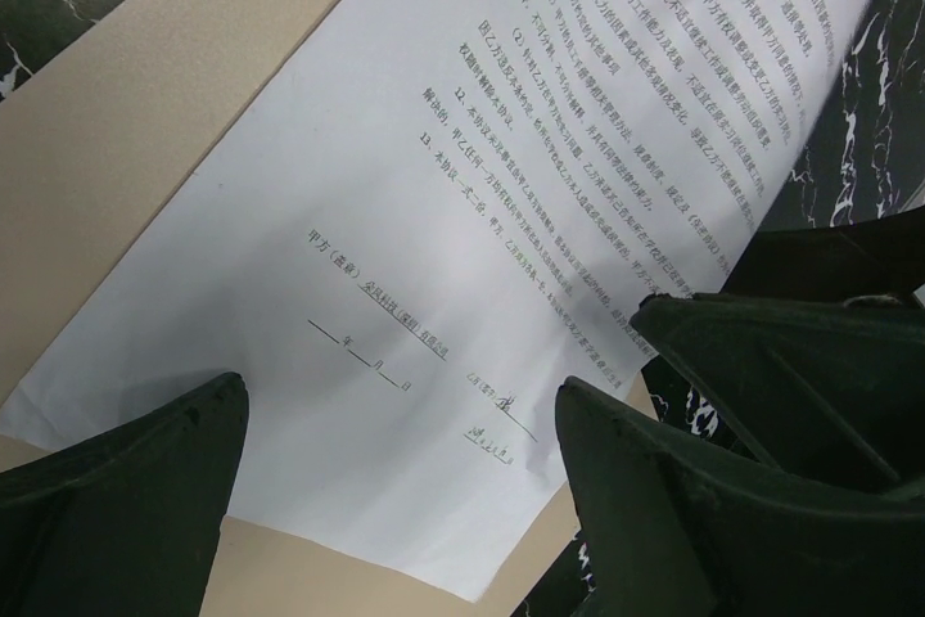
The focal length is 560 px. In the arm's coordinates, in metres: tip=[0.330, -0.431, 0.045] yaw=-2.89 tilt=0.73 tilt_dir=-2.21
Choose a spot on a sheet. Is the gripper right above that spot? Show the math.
Sheet: at (502, 166)
Where the gripper would land: (358, 348)
Offset right in the picture ≈ 0.051 m
Offset up in the picture ≈ 0.048 m
Picture right, in the arm's axes = (cos(yaw), sin(yaw)) = (cos(-2.89), sin(-2.89)) = (-0.969, -0.249)
Picture up, in the arm's axes = (-sin(yaw), cos(yaw)) = (0.249, -0.969)
Move = offset right × picture right + offset up × picture up = 0.051 × (-0.969, -0.249) + 0.048 × (0.249, -0.969) = (-0.037, -0.059) m
New position = tip + move = (0.330, -0.431) + (-0.037, -0.059) = (0.293, -0.490) m
Distance to move = √((-0.037)² + (-0.059)²) = 0.070 m
Lined up (within 0.02 m)? 0.070 ≥ 0.02, so no
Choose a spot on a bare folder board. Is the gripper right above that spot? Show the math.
Bare folder board: at (7, 228)
Where the gripper would land: (358, 348)
Offset right in the picture ≈ -0.076 m
Offset up in the picture ≈ 0.049 m
Picture right, in the arm's axes = (cos(yaw), sin(yaw)) = (cos(-2.89), sin(-2.89)) = (-0.969, -0.249)
Picture up, in the arm's axes = (-sin(yaw), cos(yaw)) = (0.249, -0.969)
Move = offset right × picture right + offset up × picture up = -0.076 × (-0.969, -0.249) + 0.049 × (0.249, -0.969) = (0.086, -0.029) m
New position = tip + move = (0.330, -0.431) + (0.086, -0.029) = (0.416, -0.460) m
Distance to move = √(0.086² + (-0.029)²) = 0.091 m
Lined up (within 0.02 m)? 0.091 ≥ 0.02, so no
